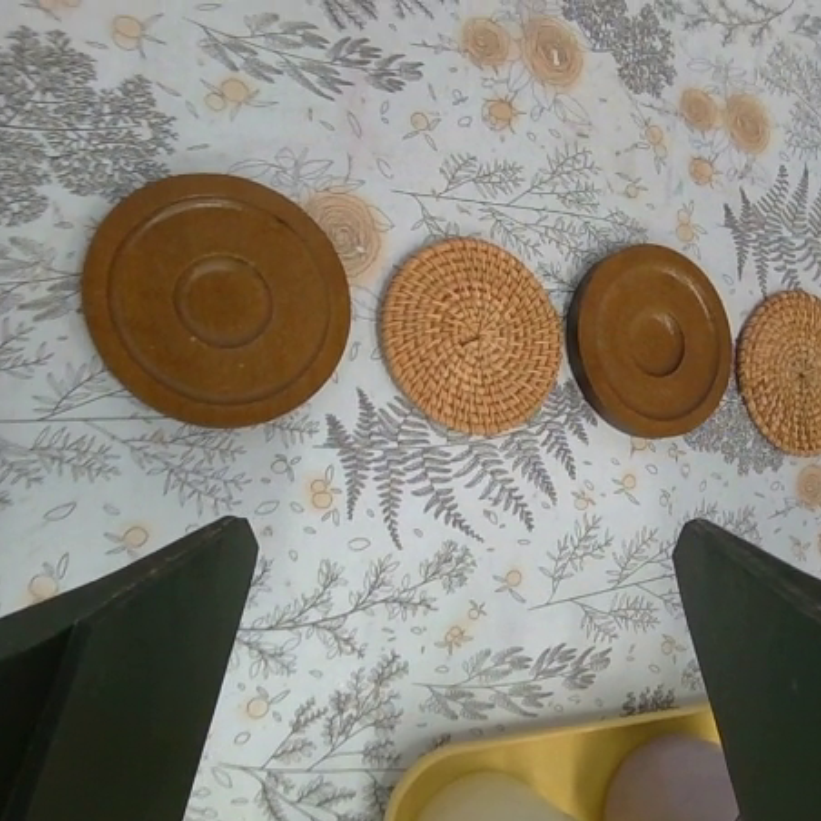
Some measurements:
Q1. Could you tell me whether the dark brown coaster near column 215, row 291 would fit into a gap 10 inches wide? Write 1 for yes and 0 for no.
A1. 1

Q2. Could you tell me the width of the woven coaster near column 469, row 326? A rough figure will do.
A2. 4 inches

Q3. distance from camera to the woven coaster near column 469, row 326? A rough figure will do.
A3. 14 inches

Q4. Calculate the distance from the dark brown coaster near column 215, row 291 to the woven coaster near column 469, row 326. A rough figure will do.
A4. 5 inches

